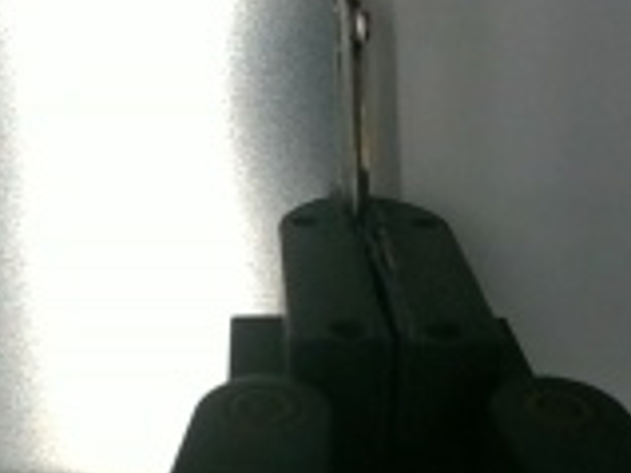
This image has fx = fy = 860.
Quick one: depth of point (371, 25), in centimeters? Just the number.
11
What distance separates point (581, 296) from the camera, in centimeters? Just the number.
11
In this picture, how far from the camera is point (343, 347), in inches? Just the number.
3
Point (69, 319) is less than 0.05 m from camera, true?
no
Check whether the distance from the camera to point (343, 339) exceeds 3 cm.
yes
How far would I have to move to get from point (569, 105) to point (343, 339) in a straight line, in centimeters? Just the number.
5
